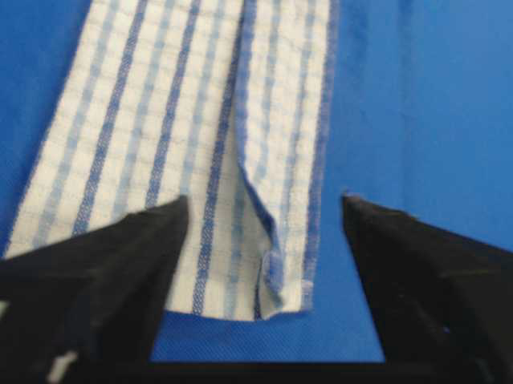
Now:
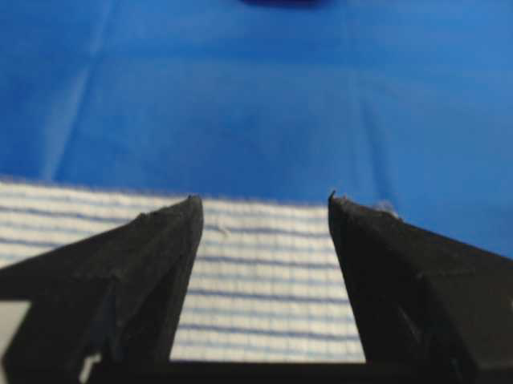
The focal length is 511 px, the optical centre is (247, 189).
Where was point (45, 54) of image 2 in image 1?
out of view
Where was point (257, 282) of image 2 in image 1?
out of view
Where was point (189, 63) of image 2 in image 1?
out of view
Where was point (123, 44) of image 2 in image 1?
out of view
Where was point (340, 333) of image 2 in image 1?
[323, 0]
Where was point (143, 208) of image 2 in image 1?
out of view
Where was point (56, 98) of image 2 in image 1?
out of view
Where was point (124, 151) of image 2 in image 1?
out of view
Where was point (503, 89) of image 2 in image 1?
out of view
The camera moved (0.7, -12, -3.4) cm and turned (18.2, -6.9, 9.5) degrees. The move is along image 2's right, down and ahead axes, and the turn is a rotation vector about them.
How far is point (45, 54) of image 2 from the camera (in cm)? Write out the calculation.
Match in image 1: out of view, so can't triangulate
Depth ≈ 53.6 cm
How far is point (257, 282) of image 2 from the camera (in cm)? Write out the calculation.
Match in image 1: out of view, so can't triangulate
Depth ≈ 36.9 cm
